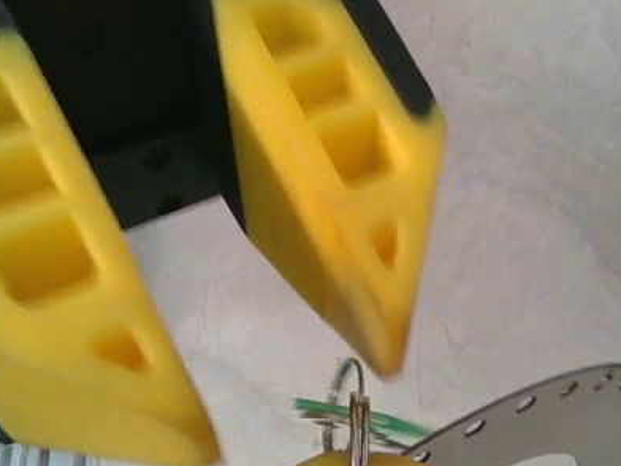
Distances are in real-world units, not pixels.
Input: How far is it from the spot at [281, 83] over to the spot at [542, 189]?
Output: 362 mm
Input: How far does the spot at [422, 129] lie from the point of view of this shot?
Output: 94 mm
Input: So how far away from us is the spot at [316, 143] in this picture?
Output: 90 mm
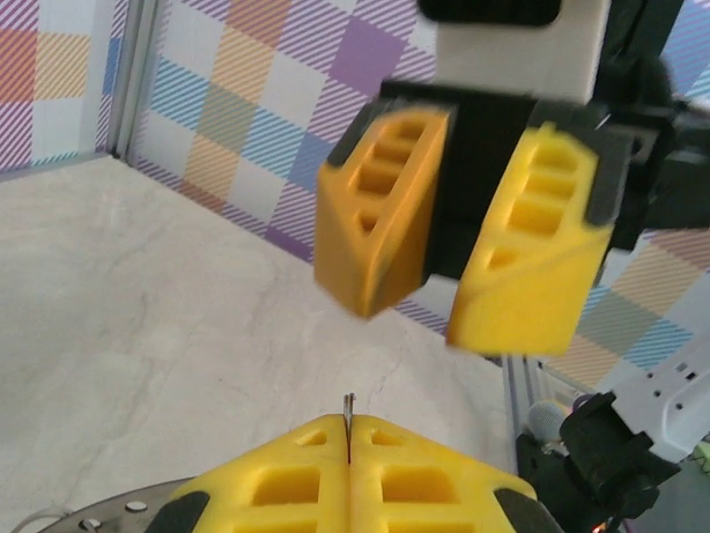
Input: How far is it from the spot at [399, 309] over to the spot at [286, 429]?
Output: 388 mm
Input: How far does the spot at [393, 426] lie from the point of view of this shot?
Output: 84 mm
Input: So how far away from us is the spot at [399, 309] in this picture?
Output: 780 mm
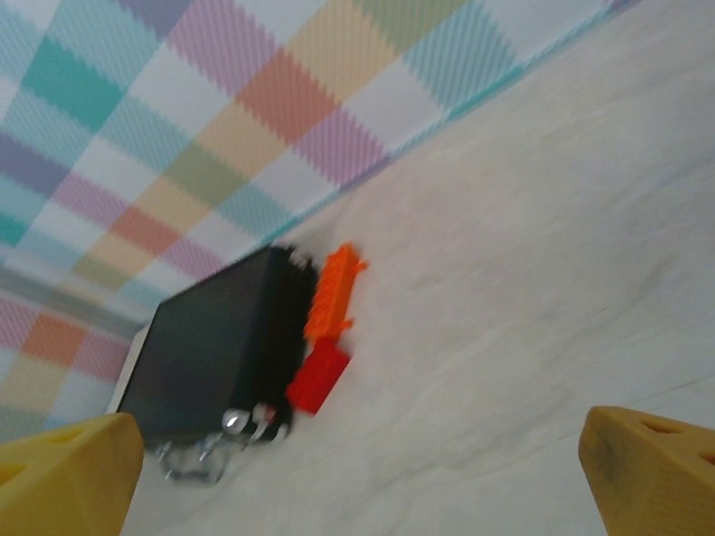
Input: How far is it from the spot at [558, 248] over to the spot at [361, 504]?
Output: 233 mm
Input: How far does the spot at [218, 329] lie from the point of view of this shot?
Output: 473 mm
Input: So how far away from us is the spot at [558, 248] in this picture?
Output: 309 mm
